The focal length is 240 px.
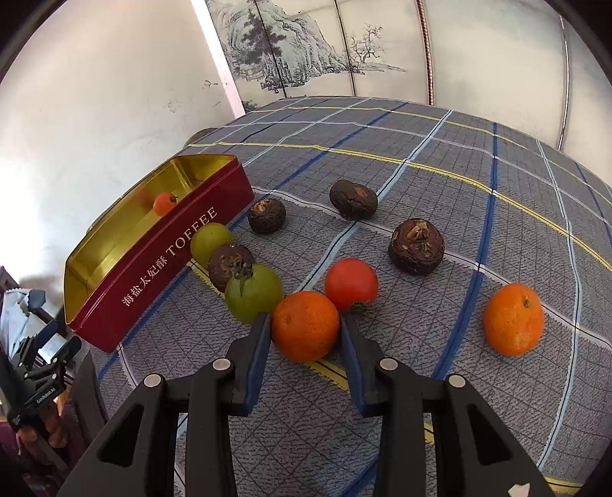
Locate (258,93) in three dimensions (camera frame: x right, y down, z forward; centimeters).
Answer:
(-31.7, -115.3, 131.5)

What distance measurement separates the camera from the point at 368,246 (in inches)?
6.54

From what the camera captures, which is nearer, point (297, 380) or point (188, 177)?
point (297, 380)

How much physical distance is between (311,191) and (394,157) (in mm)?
112

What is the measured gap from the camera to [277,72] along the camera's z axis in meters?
1.090

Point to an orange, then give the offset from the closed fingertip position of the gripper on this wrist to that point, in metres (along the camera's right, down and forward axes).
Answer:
(306, 324), offset (0.000, -0.007, -0.025)

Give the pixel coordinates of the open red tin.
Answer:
(168, 268)

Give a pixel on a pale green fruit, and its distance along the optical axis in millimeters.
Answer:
(208, 239), 168 millimeters

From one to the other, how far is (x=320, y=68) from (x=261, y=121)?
830mm

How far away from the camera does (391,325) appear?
0.408ft

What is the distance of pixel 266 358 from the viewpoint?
9.1cm

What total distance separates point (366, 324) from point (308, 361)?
4.1 cm

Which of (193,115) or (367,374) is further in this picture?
(193,115)

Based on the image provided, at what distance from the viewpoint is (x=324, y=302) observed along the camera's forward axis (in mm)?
113

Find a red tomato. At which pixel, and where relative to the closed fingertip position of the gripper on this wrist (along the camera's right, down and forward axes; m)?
(350,284), offset (0.024, -0.024, -0.006)

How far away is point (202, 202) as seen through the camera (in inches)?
7.60

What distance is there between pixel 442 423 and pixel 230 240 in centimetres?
17.3

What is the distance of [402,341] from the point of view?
0.117 m

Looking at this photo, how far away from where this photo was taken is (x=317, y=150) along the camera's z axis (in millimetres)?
292

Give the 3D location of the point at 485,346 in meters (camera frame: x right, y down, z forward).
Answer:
(0.104, 0.049, 0.099)

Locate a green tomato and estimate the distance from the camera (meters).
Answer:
(253, 292), 0.125 meters

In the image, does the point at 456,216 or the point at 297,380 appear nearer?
the point at 297,380

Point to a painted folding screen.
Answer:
(306,49)
